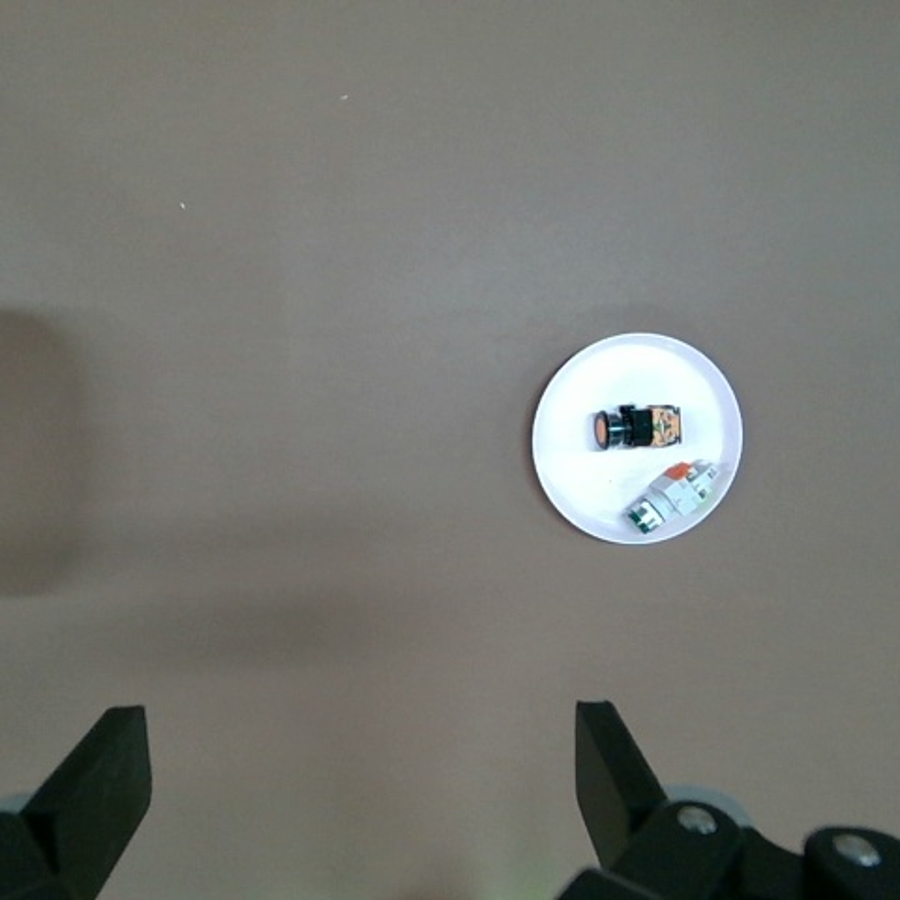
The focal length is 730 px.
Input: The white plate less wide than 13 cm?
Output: No
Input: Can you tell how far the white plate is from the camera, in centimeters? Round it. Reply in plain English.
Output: Close to 64 cm.
